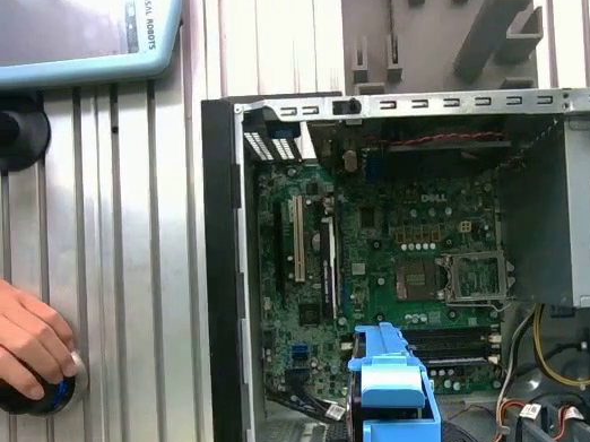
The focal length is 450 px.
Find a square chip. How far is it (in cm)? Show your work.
Pixel: (418, 275)
Opposite edges: (396, 279), (439, 279)
Size in pixels = 439 - 396 = 43 px
True size ≈ 4.4 cm
Distance from the camera = focal length · true size / size in pixels = 450 · 4.4 / 43 = 46.0 cm
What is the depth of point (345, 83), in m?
0.479
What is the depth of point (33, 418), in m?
0.472
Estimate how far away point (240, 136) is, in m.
0.311
